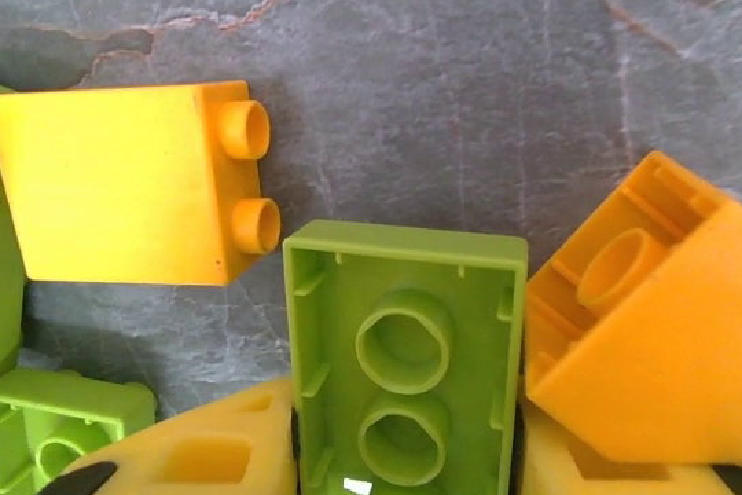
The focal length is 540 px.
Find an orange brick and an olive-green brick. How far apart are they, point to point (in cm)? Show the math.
Orange brick: pixel (118, 183), depth ≈ 8.3 cm
Olive-green brick: pixel (406, 373), depth ≈ 8.1 cm
Difference across the image ≈ 5.3 cm
Depth difference = 8.3 - 8.1 = 0.2 cm
Straight-line distance = √(difference across the image² + depth difference²) = √(5.3² + 0.2²) = 5.3 cm
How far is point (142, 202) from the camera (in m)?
0.083
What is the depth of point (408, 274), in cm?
8.0
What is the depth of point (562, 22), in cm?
8.0
